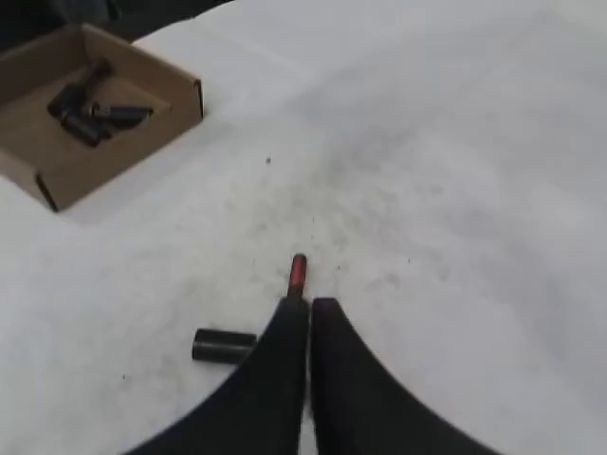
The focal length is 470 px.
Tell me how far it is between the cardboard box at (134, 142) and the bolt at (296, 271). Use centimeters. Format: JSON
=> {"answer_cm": 16}
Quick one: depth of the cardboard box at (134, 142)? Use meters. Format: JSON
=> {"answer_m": 0.36}
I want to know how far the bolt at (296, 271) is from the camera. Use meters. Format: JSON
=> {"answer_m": 0.30}
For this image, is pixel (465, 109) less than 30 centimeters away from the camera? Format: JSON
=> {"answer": false}
